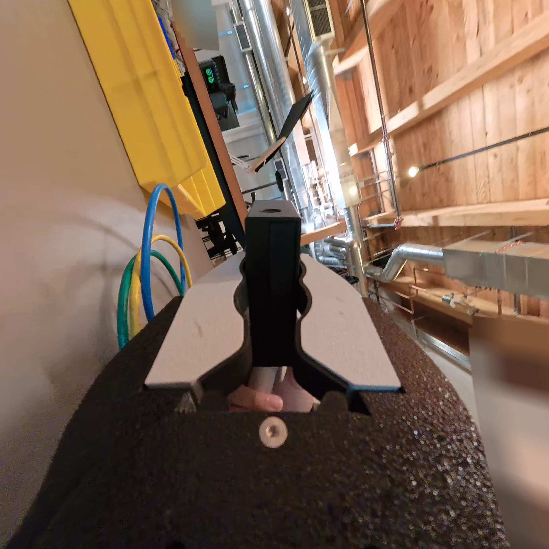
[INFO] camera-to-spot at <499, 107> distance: 2.1 m
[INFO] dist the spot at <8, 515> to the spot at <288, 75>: 6.6 m
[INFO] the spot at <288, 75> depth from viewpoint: 5.0 m
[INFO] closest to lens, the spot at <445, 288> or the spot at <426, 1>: the spot at <426, 1>
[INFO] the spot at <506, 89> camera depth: 2.0 m
